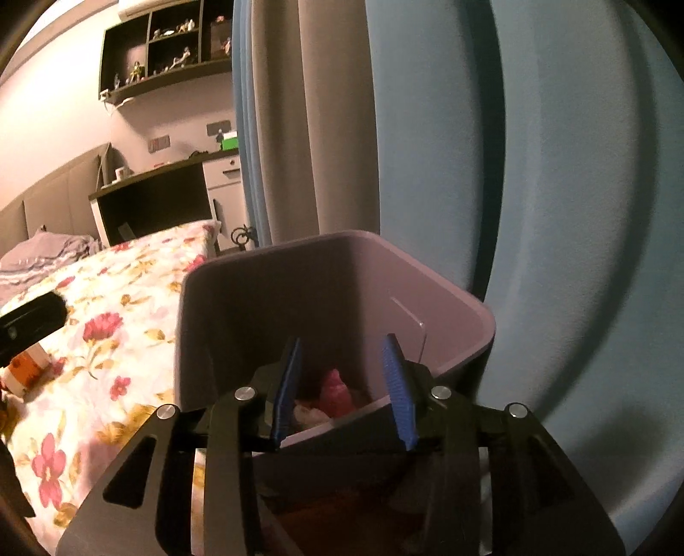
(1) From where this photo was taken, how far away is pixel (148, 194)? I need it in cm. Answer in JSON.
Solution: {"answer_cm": 124.7}
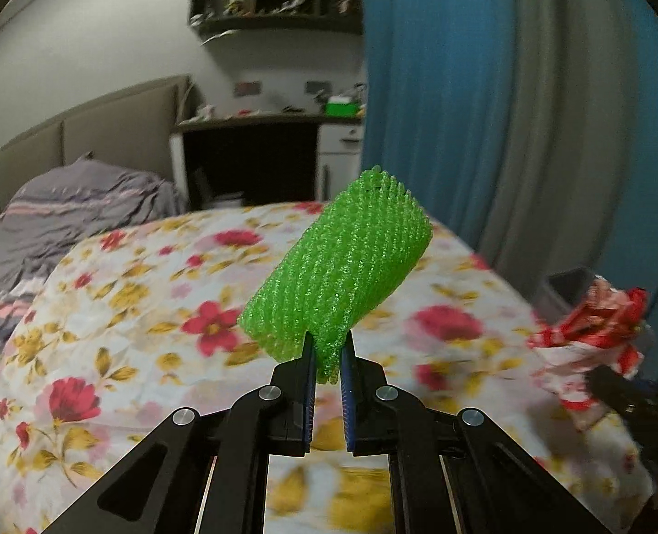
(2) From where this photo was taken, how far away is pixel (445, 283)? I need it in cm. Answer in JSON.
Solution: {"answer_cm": 38.0}
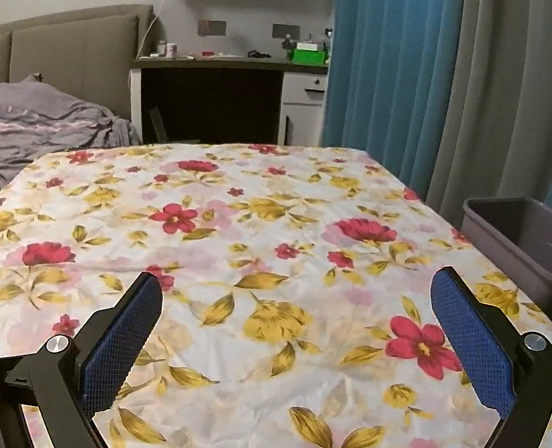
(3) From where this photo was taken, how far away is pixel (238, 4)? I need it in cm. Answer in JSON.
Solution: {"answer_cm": 170.1}
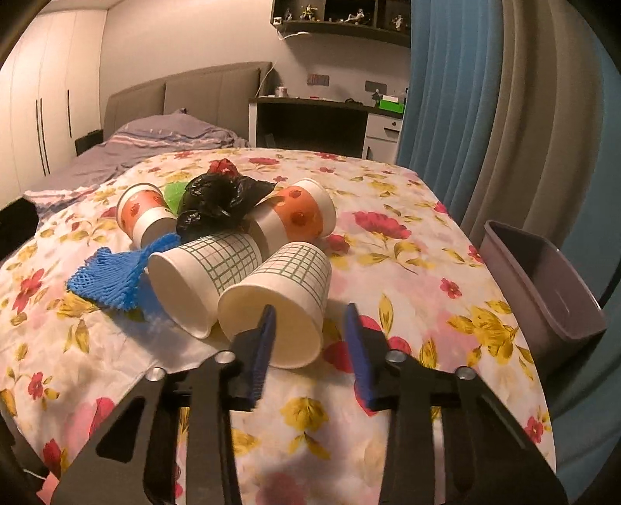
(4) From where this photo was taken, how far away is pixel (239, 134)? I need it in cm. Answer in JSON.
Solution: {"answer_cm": 154.0}
